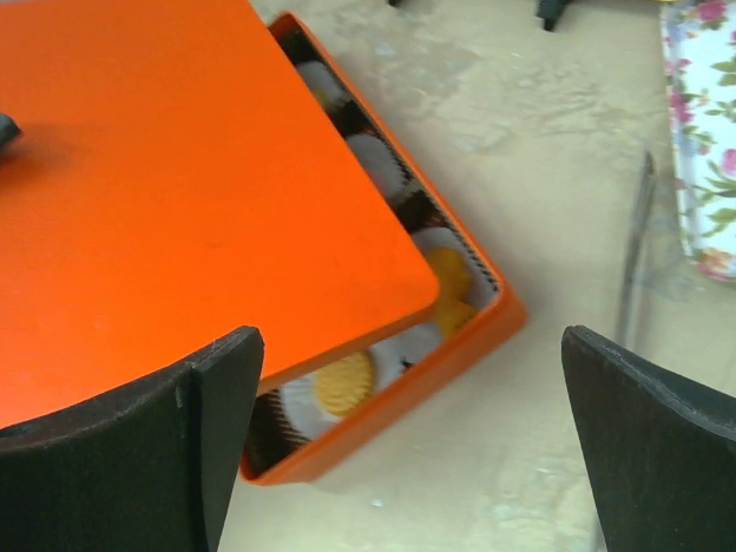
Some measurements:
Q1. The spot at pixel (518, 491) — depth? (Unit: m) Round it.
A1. 0.29 m

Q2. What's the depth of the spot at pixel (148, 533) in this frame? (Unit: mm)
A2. 90 mm

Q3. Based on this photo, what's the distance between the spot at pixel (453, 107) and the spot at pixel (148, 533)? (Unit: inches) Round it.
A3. 14 in

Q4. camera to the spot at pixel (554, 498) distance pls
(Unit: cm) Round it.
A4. 28 cm

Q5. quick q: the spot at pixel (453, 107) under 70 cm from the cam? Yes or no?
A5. Yes

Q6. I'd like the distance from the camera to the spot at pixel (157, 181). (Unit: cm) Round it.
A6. 28 cm

